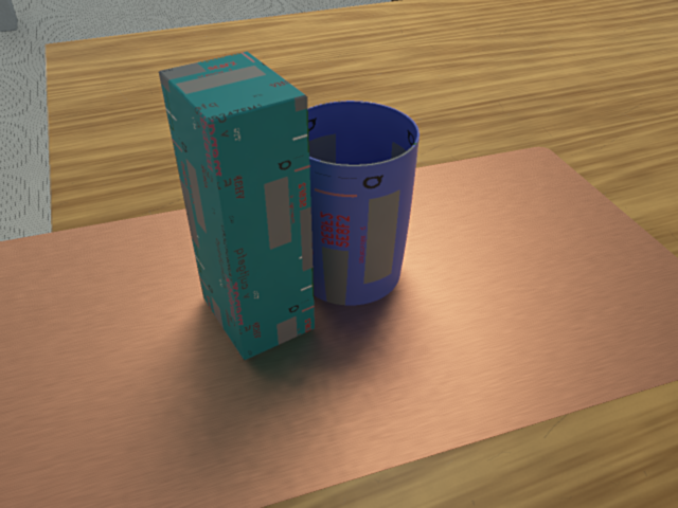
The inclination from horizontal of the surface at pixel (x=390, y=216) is 89 degrees.
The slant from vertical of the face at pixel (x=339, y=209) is 0 degrees.
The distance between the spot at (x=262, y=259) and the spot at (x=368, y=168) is 8.1 cm.
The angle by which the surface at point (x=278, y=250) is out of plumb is 0 degrees.
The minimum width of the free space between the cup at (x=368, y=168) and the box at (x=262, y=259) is 1.1 cm.
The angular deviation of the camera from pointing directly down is 50 degrees.
